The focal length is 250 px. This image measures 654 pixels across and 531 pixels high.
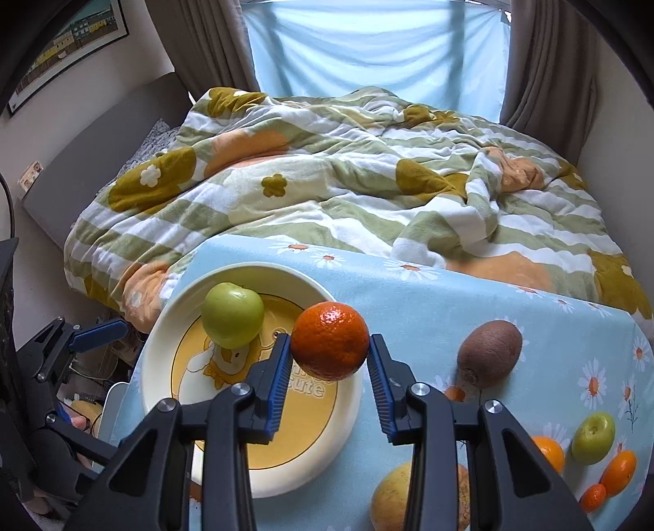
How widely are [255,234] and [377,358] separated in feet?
1.613

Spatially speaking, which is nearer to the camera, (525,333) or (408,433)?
(408,433)

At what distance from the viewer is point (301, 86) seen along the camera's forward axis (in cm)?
109.4

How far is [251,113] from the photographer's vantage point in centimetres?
66.7

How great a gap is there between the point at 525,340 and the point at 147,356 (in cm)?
36.5

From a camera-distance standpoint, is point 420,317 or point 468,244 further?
point 468,244

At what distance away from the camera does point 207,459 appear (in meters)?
0.048

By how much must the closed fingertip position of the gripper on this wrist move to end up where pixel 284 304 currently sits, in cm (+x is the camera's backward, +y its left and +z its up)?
(-9.9, 4.0, 1.3)

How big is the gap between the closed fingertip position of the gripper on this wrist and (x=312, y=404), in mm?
82

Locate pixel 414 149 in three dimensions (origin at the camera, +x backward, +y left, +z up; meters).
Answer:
(-0.677, -0.272, 0.407)

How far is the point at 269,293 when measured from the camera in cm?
23.3

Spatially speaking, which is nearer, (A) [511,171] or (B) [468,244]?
(B) [468,244]

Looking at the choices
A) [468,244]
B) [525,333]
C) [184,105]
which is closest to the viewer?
[525,333]

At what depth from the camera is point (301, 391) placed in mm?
188

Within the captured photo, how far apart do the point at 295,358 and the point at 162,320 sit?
6.83 inches

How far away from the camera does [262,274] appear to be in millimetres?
223

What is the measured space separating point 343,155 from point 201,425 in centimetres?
68.1

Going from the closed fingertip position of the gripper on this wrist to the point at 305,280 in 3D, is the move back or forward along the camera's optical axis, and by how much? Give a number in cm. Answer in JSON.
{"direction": "forward", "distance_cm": 7.7}

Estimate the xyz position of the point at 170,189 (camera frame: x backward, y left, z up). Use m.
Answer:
(-0.636, 0.489, 0.280)

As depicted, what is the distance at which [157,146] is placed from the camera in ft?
2.747

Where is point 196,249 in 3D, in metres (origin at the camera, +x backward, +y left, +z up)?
(-0.571, 0.331, 0.075)

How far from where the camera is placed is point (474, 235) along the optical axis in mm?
419

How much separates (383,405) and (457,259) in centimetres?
41.5

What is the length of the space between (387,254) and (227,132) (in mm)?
614

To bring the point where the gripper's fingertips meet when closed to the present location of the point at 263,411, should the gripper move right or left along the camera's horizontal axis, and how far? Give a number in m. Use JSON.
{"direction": "left", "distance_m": 0.022}

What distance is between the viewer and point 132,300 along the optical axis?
52.0 cm

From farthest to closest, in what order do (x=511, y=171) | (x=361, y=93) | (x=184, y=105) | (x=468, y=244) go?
(x=184, y=105) > (x=361, y=93) > (x=511, y=171) > (x=468, y=244)
